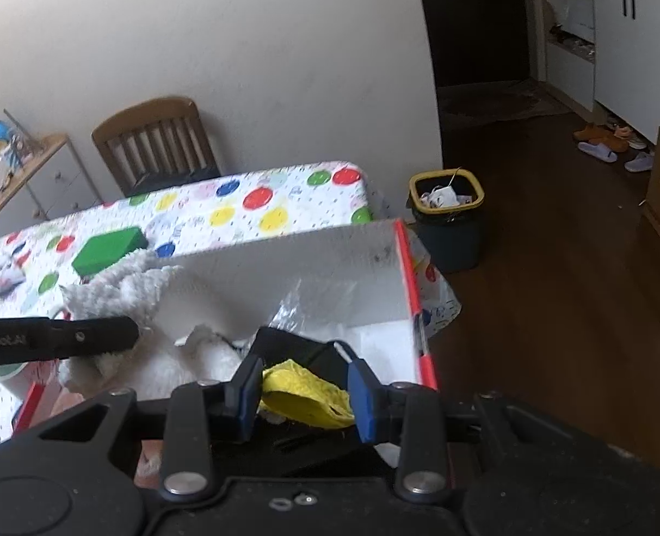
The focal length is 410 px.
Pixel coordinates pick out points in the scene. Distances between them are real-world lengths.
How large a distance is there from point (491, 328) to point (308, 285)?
97.5 centimetres

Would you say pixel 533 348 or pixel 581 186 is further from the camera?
pixel 581 186

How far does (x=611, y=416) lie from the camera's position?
2.717 ft

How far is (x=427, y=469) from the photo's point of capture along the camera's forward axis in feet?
0.216

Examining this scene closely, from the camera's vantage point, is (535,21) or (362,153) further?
(535,21)

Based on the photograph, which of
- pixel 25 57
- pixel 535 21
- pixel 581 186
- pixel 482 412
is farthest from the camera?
pixel 535 21

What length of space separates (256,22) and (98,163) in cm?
74.6

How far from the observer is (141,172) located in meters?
1.266

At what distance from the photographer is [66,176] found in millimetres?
1149

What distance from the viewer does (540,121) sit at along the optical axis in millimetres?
2011

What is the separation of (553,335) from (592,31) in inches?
72.83

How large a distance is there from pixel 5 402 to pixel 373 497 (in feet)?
1.629

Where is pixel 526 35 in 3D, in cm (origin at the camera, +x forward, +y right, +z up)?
(222.0, 137.3, 159.5)

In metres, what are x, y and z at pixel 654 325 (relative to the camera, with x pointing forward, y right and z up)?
(0.968, 1.029, -0.176)

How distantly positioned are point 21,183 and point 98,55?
46.1 cm

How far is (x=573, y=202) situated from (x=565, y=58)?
4.008 ft

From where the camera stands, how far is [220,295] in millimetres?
315

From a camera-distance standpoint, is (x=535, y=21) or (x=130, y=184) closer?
(x=130, y=184)

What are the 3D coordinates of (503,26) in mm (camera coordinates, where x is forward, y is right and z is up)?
(2198, 1183, 1612)

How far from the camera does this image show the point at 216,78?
3.574 feet

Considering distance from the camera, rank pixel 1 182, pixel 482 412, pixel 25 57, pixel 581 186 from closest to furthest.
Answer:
pixel 482 412, pixel 1 182, pixel 25 57, pixel 581 186

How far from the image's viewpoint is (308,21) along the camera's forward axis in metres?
0.990

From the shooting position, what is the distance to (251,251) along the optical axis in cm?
28.8
